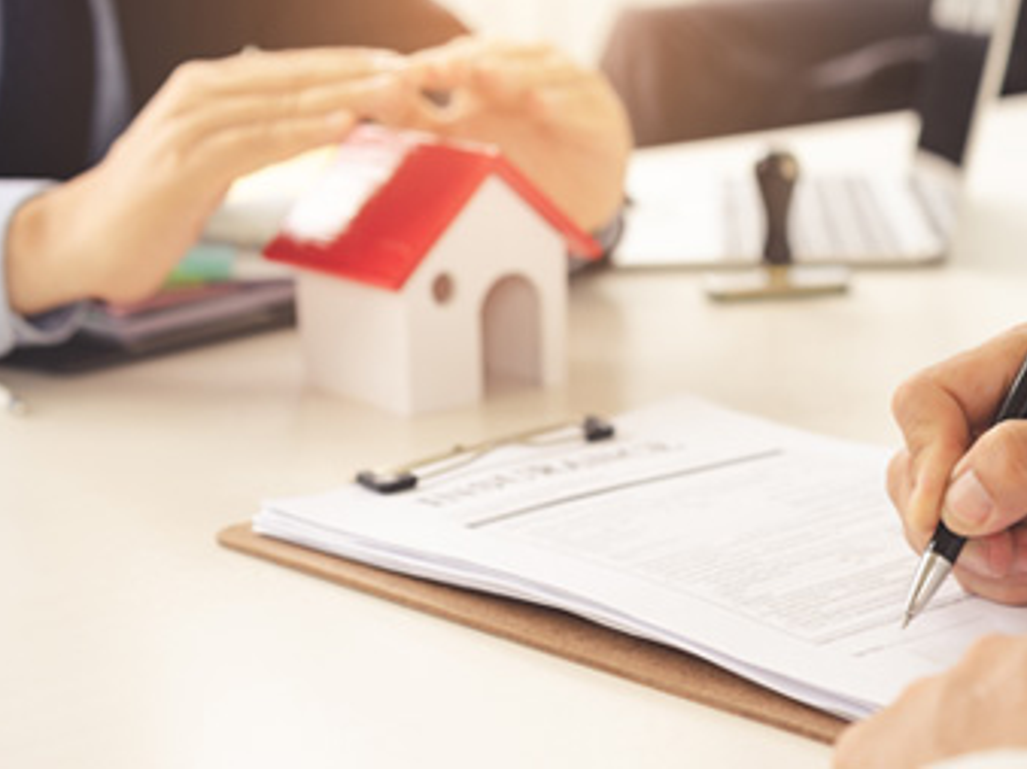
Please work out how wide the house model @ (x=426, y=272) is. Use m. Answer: 0.113 m
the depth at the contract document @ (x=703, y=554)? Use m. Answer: 0.853 m
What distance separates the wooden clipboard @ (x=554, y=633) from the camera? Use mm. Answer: 816 mm
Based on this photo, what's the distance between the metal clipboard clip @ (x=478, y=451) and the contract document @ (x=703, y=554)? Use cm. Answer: 13.7 cm
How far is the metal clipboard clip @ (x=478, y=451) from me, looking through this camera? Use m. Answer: 0.962 m
